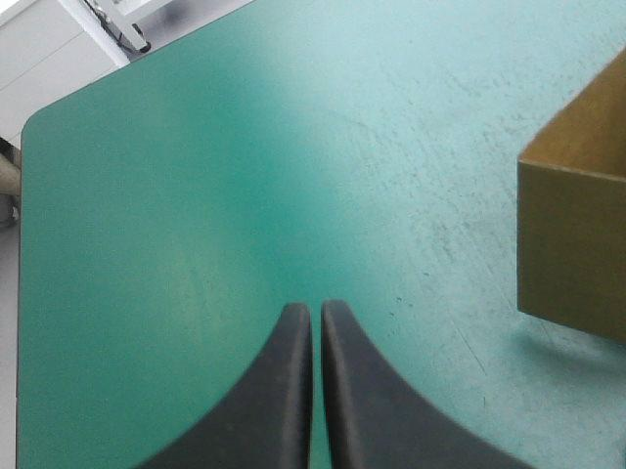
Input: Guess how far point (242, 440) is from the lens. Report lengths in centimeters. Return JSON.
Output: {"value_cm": 6}
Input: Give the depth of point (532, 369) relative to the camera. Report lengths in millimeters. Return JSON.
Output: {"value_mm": 339}
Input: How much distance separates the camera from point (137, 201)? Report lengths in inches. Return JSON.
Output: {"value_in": 21}
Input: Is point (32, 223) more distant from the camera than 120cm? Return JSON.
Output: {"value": false}
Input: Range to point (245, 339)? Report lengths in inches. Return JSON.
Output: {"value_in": 17}
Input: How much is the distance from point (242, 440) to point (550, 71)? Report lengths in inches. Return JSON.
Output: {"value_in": 18}
